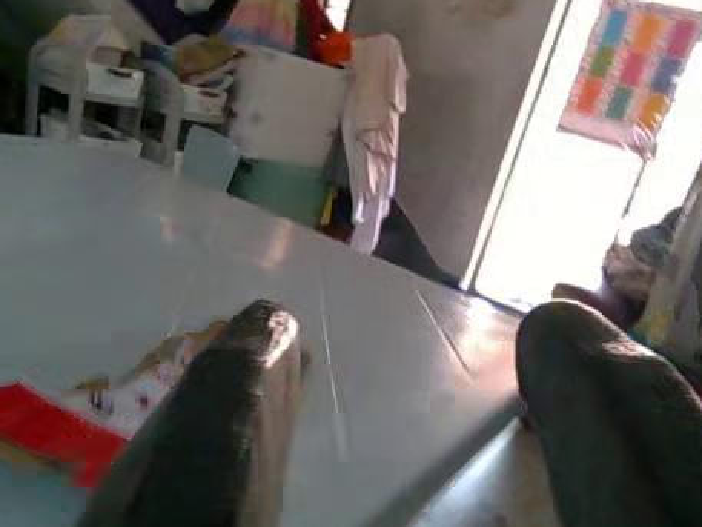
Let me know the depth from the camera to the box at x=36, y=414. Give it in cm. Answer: Around 27.5 cm
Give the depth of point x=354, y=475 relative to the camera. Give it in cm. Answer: Around 31.4 cm
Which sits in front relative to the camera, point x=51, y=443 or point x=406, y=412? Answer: Point x=51, y=443
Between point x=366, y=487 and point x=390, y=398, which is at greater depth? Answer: Point x=390, y=398
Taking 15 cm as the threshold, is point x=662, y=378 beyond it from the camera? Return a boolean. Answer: False
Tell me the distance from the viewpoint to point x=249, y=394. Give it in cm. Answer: Around 6.9 cm
